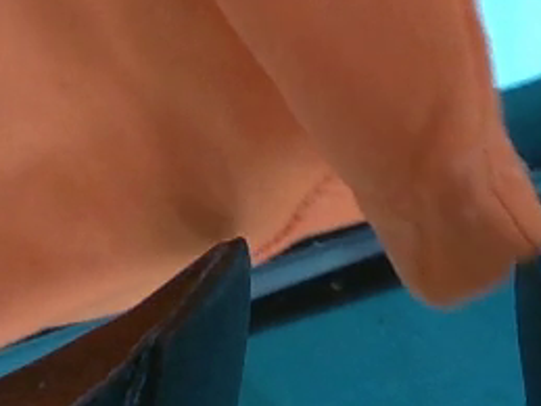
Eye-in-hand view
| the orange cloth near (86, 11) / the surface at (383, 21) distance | 5 centimetres. |
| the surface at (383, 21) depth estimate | 13 centimetres. |
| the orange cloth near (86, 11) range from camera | 14 centimetres. |
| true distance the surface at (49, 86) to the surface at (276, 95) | 4 centimetres. |
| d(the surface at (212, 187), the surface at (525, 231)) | 6 centimetres. |
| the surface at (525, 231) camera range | 14 centimetres. |
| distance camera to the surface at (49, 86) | 15 centimetres. |
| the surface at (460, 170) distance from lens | 14 centimetres. |
